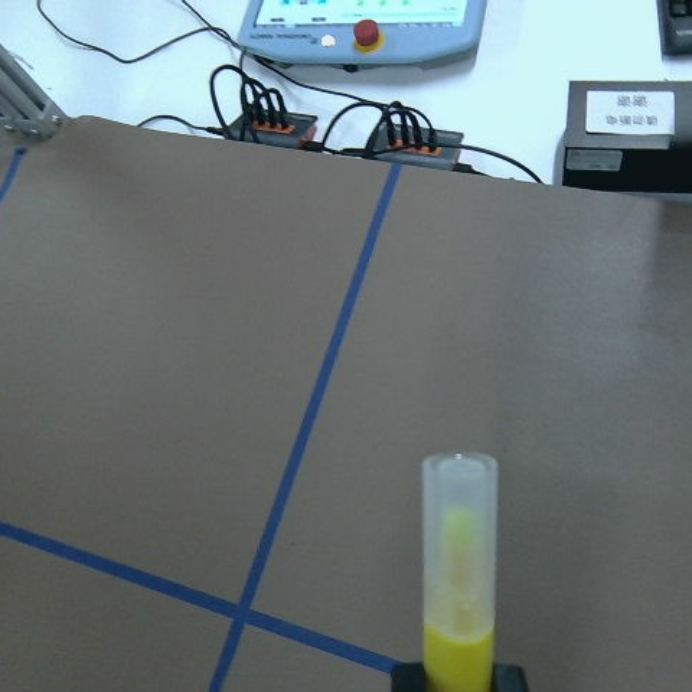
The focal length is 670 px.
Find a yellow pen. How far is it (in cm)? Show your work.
Pixel: (460, 482)
Edge pixels: (424, 572), (495, 572)
Size in pixels = 495 - 424 = 71 px
Actual size: about 1.5 cm
Depth = focal length * actual size / size in pixels = 670 * 1.5 / 71 = 14.2 cm
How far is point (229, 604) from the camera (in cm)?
48.7
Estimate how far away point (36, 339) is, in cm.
60.6
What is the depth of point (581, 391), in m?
0.502
